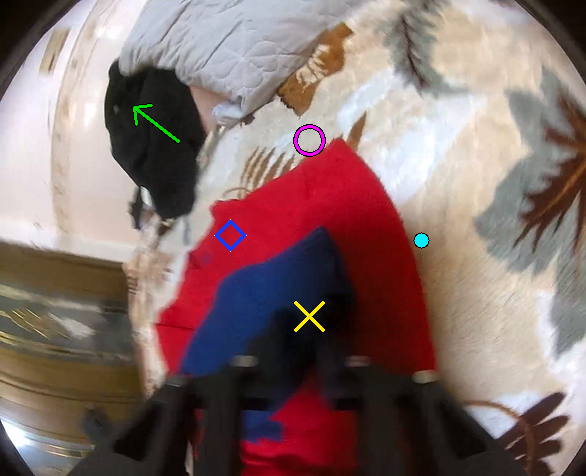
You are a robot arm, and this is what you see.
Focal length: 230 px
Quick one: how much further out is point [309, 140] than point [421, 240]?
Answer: 7.0 cm
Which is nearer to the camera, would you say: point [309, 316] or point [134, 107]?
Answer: point [309, 316]
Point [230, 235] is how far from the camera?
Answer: 21.7 cm
